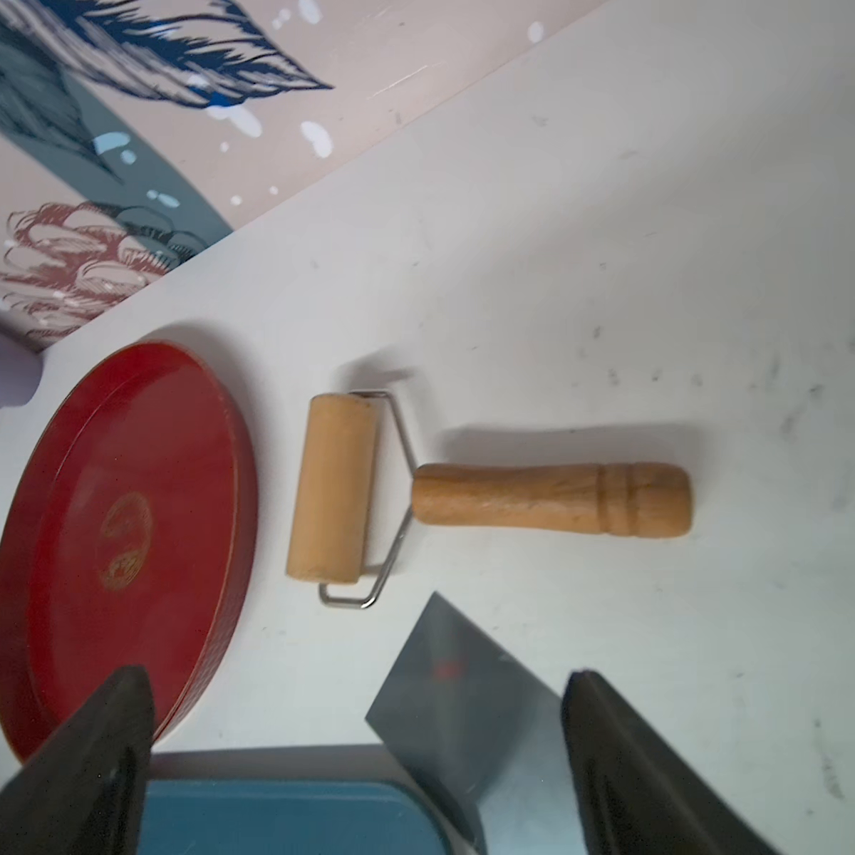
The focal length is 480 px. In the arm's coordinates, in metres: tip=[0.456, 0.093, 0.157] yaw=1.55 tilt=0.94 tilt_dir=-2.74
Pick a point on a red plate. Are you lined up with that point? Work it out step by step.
Red plate: at (128, 536)
Spot straight below the gripper: (545, 655)
Gap right in the image: about -0.316 m
Gap up in the image: about 0.070 m
Image right, in the arm's axes = (cos(yaw), sin(yaw)) = (cos(1.55), sin(1.55)) = (0.021, 1.000)
Image up, in the arm's axes = (-sin(yaw), cos(yaw)) = (-1.000, 0.021)
Move = gap right * image right + gap up * image up = -0.316 * (0.021, 1.000) + 0.070 * (-1.000, 0.021) = (-0.077, -0.315) m
Target = tip + move = (0.456, 0.093) + (-0.077, -0.315) = (0.379, -0.222) m
Length of the move = sqrt((-0.077)^2 + (-0.315)^2) = 0.324 m
Lined up (within 0.02 m)? 0.324 >= 0.02, so no
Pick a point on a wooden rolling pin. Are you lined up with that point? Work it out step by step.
Wooden rolling pin: at (631, 500)
Spot straight below the gripper: (545, 655)
Gap right in the image: about 0.045 m
Gap up in the image: about 0.054 m
Image right, in the arm's axes = (cos(yaw), sin(yaw)) = (cos(1.55), sin(1.55)) = (0.021, 1.000)
Image up, in the arm's axes = (-sin(yaw), cos(yaw)) = (-1.000, 0.021)
Move = gap right * image right + gap up * image up = 0.045 * (0.021, 1.000) + 0.054 * (-1.000, 0.021) = (-0.053, 0.046) m
Target = tip + move = (0.456, 0.093) + (-0.053, 0.046) = (0.403, 0.139) m
Length of the move = sqrt((-0.053)^2 + 0.046^2) = 0.070 m
Lined up (within 0.02 m)? 0.070 >= 0.02, so no
